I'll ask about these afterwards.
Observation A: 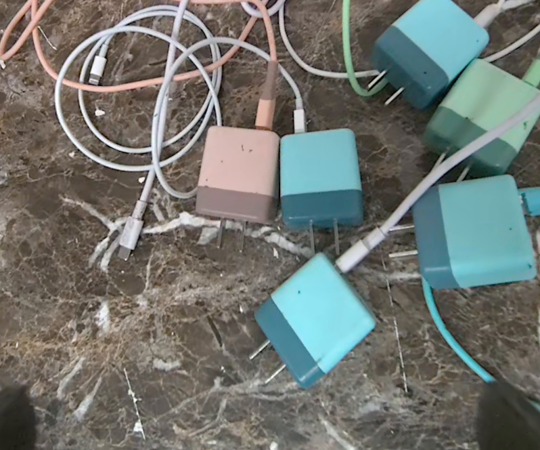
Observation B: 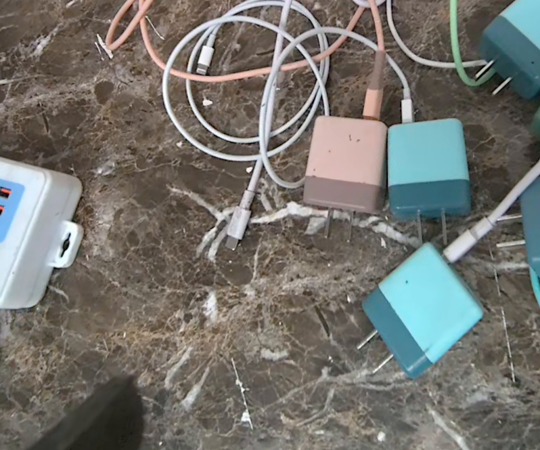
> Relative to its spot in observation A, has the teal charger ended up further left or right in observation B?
right
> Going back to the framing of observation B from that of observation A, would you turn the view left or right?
left
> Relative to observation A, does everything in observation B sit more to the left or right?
right
